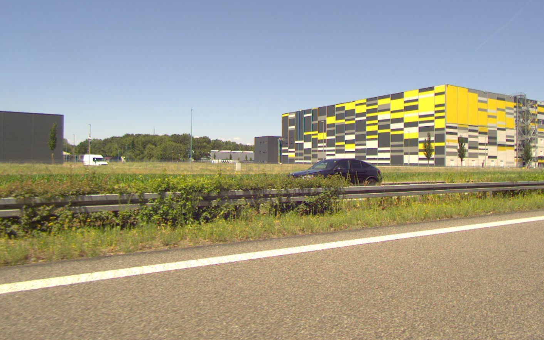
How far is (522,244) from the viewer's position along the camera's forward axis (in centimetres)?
679

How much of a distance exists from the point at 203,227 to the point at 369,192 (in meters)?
5.56

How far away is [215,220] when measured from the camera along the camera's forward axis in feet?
23.1

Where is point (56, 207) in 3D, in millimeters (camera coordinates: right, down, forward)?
(-3675, 617, 6340)

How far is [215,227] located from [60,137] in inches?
2918

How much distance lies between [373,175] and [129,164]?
5532cm

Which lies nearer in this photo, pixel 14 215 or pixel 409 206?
pixel 14 215

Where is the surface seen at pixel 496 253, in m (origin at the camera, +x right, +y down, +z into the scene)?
(3.49, 1.24, 6.13)

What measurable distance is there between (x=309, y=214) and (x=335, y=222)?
573 millimetres

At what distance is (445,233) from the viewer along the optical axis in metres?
7.50

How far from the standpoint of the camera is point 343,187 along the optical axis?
10.2 metres

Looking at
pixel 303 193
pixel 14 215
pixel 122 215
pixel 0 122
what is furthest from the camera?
pixel 0 122

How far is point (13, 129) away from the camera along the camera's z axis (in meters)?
65.4

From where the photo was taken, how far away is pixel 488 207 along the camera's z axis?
11327mm

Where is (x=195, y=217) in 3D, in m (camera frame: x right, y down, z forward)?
(-1.59, 0.93, 7.78)

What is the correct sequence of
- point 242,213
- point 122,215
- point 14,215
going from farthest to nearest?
point 242,213
point 122,215
point 14,215

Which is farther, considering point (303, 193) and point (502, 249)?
point (303, 193)

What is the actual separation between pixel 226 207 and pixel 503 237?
17.5ft

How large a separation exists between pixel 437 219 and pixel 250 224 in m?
4.45

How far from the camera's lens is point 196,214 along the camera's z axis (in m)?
7.92

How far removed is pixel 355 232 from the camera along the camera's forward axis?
7294mm

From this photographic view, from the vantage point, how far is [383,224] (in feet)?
27.1
